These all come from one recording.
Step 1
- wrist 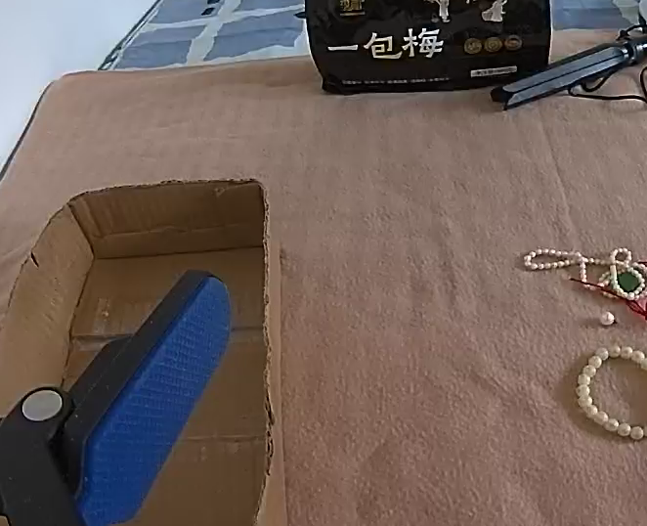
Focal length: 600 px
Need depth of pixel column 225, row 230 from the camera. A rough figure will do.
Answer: 440 millimetres
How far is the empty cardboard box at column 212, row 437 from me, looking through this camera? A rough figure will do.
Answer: 344 millimetres
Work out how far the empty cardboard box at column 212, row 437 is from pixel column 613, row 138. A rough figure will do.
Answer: 407 millimetres
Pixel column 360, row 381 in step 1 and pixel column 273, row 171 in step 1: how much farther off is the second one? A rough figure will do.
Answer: 160 millimetres
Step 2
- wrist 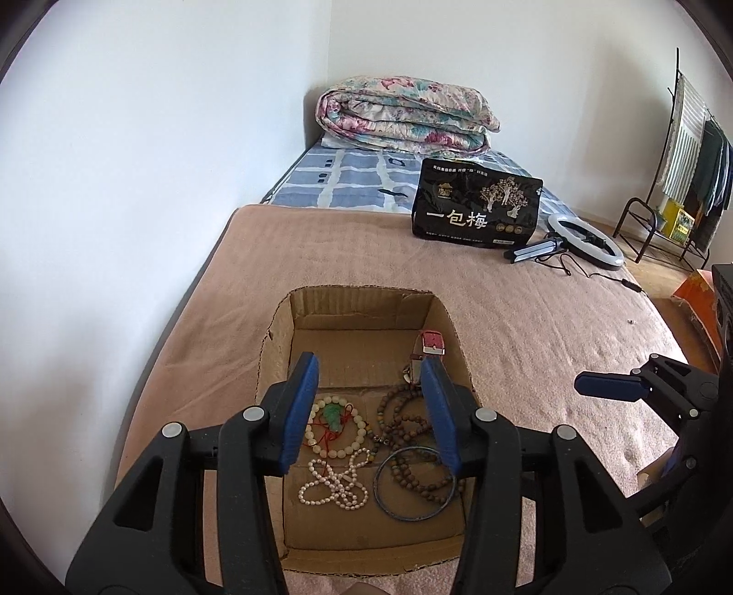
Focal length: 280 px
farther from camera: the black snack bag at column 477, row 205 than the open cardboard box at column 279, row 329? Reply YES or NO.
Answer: YES
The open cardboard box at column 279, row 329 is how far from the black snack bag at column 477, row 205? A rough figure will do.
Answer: 385 millimetres
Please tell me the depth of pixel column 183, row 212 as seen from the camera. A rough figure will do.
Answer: 336 millimetres
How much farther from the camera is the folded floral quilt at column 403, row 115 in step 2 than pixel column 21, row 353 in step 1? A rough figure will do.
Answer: 582 millimetres
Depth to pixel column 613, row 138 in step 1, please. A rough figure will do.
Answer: 479 millimetres
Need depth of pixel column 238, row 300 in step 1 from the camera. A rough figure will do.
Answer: 418 millimetres
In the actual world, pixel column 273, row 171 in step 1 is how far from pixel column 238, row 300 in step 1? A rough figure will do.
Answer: 150 millimetres
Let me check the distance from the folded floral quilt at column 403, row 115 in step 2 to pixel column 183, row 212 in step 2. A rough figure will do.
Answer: 914 millimetres
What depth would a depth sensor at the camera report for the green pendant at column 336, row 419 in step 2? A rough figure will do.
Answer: 242 millimetres
